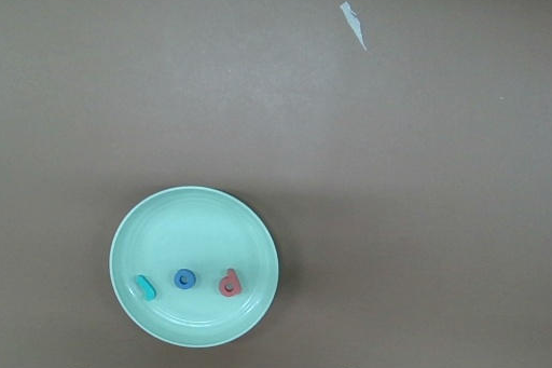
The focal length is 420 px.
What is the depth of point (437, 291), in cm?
51.0
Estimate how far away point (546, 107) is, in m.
0.46
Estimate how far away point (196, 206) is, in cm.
49.5
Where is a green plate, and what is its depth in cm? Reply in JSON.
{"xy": [197, 228], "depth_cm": 50.1}
